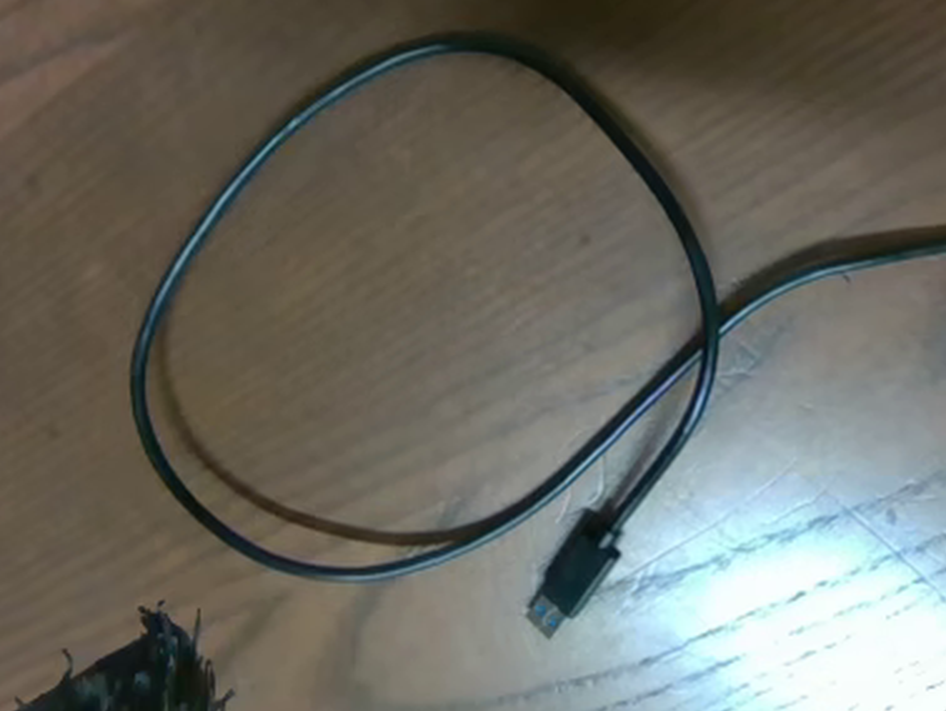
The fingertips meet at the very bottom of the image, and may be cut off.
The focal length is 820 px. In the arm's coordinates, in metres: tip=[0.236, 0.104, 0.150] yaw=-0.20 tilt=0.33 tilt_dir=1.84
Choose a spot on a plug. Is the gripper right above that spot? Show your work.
Plug: at (586, 557)
Going straight down, the gripper lands at: (666, 436)
Error right in the picture ≈ -0.026 m
Error up in the picture ≈ -0.044 m
Picture right, in the arm's axes = (cos(yaw), sin(yaw)) = (cos(-0.20), sin(-0.20)) = (0.980, -0.199)
Picture up, in the arm's axes = (-sin(yaw), cos(yaw)) = (0.199, 0.980)
Move = error right × picture right + error up × picture up = -0.026 × (0.980, -0.199) + (-0.044) × (0.199, 0.980) = (-0.034, -0.038) m
New position = tip + move = (0.236, 0.104) + (-0.034, -0.038) = (0.202, 0.066) m
Length of the move = √((-0.034)² + (-0.038)²) = 0.051 m
Lined up (within 0.02 m)? 0.051 ≥ 0.02, so no
